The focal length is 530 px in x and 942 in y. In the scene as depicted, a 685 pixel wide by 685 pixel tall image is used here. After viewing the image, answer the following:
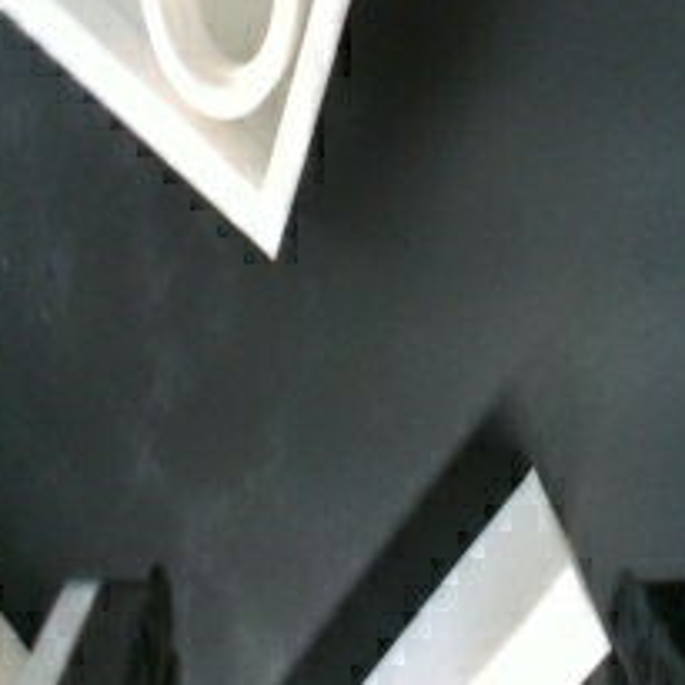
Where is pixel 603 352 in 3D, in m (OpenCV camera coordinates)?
(0.071, 0.002, 0.143)

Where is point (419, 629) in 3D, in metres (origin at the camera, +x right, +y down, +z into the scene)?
(0.023, 0.049, 0.159)

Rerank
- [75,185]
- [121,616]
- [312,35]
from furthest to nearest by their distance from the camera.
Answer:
[75,185]
[312,35]
[121,616]

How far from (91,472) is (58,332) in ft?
0.083

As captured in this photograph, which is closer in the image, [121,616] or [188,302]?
[121,616]

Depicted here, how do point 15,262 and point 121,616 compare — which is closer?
point 121,616

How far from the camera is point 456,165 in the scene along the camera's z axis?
135 mm

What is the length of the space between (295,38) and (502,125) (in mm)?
54

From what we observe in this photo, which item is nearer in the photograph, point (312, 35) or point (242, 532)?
point (312, 35)

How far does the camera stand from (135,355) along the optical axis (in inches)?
5.96

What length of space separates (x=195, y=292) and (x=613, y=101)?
0.112 meters

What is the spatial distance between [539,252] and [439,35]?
4.2cm

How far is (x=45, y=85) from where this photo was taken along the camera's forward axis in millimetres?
138

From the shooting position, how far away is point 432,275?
0.141 meters

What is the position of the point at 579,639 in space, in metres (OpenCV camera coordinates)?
(0.065, 0.046, 0.143)

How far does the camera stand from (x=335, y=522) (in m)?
0.158

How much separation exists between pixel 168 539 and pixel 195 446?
2.0cm

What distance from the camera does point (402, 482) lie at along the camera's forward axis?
0.505ft

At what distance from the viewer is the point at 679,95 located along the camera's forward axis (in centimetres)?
12.9

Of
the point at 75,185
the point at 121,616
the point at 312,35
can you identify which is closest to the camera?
the point at 121,616

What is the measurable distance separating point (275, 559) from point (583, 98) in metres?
0.112

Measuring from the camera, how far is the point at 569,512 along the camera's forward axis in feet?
0.502

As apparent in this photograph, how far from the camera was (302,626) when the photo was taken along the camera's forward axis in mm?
167
